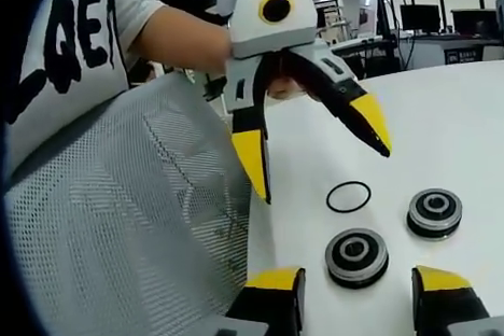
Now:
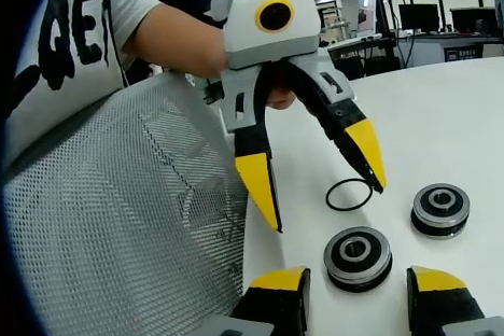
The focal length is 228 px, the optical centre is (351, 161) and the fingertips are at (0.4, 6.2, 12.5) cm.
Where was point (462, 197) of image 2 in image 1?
[455, 202]
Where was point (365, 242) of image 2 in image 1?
[364, 243]
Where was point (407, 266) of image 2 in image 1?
[412, 266]
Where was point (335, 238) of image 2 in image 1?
[336, 238]
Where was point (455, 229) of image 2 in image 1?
[448, 232]
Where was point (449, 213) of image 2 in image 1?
[443, 217]
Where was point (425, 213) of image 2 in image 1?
[420, 217]
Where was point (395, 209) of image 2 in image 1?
[392, 212]
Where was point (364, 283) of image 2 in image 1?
[362, 280]
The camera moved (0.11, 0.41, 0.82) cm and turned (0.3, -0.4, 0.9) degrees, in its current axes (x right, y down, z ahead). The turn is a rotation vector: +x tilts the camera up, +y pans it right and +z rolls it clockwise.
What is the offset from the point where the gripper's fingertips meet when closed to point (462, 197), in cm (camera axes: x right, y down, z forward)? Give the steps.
Match in image 1: (455, 202)
Lens distortion: too large to triangulate
Depth by eye ≈ 15.2 cm
Right of the camera ≈ 8.1 cm
Down from the camera ≈ 2.6 cm
Offset = (right, down, depth) − fingertips = (8.1, 2.6, 15.2) − (0.4, 6.2, 12.5) = (7.7, -3.6, 2.7) cm
Is that point where the fingertips would close? no
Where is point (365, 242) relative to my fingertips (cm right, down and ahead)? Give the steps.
Match in image 1: (364, 243)
Lens distortion: small
Without the rotation = (364, 243) rotated by (-0.3, 0.4, -0.9) degrees = (367, 244)
Shift in x = 367 − 365 = 2 px, too small to triangulate
Depth by eye ≈ 13.8 cm
Right of the camera ≈ 0.9 cm
Down from the camera ≈ 5.1 cm
Offset = (right, down, depth) − fingertips = (0.9, 5.1, 13.8) − (0.4, 6.2, 12.5) = (0.5, -1.1, 1.3) cm
Is that point where the fingertips would close? maybe
